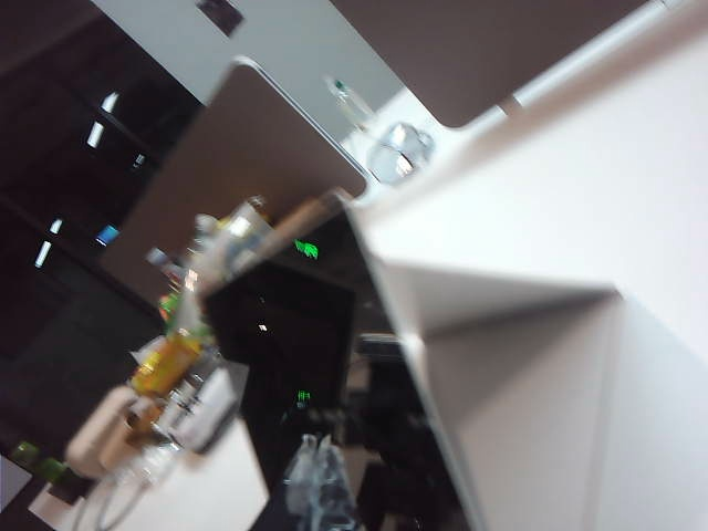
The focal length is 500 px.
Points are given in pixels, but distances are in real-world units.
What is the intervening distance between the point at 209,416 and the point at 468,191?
0.47 m

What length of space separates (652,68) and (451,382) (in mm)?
356

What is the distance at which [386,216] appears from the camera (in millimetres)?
851

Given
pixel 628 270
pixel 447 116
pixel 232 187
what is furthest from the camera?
pixel 232 187

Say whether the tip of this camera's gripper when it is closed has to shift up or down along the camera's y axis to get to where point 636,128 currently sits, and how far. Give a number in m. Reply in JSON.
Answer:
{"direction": "up", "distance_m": 0.153}

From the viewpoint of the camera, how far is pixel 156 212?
1206 millimetres

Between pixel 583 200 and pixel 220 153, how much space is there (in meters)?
0.72

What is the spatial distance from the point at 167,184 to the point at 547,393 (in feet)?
3.22

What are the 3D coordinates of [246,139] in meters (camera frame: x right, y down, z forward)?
(-0.207, -0.225, 0.913)

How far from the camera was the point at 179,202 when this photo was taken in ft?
3.73

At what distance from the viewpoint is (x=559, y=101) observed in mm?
599

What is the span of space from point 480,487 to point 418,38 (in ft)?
1.77

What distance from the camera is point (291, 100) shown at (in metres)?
0.83

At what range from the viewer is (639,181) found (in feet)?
1.27

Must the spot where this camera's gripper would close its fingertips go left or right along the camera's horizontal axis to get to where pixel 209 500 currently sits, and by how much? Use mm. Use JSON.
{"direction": "left", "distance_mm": 180}

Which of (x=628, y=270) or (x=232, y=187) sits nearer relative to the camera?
(x=628, y=270)

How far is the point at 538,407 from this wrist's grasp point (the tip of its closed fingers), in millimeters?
265

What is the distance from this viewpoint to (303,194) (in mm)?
961

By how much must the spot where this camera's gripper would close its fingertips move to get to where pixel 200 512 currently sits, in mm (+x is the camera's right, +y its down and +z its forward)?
(-190, 273, 535)

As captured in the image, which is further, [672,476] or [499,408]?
[499,408]

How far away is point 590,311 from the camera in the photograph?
1.122 ft

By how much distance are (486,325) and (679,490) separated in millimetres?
204

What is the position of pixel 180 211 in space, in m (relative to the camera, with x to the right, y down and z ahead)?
(-0.414, -0.120, 1.162)

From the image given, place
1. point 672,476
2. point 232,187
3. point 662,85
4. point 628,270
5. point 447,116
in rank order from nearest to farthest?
1. point 672,476
2. point 628,270
3. point 662,85
4. point 447,116
5. point 232,187

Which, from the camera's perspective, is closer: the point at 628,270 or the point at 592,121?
the point at 628,270

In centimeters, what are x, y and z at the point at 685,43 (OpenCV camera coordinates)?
(29.9, -20.3, 46.2)

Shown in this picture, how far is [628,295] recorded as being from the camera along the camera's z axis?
12.77 inches
